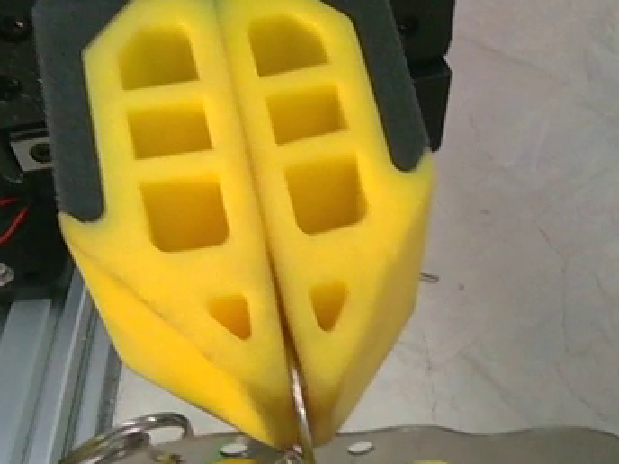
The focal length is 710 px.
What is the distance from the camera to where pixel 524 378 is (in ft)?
1.079

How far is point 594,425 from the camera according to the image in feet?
1.013

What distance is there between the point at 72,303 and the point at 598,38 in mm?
424

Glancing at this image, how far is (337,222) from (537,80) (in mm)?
443

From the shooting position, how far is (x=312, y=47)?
0.106 metres

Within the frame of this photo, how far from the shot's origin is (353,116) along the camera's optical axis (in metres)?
0.098

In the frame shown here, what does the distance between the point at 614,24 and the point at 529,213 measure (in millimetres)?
237

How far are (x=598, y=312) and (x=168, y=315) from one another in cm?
31.2

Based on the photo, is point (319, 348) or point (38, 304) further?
point (38, 304)

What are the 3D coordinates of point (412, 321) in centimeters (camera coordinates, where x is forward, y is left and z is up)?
(35.9, -5.3, -4.5)

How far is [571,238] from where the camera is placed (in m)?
0.390

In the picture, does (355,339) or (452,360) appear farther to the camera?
(452,360)

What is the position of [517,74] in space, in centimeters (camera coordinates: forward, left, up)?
(50.9, -15.1, 11.4)

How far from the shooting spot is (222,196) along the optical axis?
94 millimetres

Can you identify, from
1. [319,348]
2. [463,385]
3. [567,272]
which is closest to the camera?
[319,348]

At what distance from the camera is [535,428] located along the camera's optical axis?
0.310m

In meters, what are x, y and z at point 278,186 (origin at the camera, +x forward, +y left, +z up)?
(0.095, 0.004, 0.006)

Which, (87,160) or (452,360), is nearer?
(87,160)

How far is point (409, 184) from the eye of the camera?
9.6 cm

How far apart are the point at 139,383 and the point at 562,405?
19.9 centimetres

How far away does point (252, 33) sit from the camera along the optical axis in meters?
0.103

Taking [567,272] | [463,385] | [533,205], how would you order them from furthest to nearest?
[533,205] > [567,272] > [463,385]
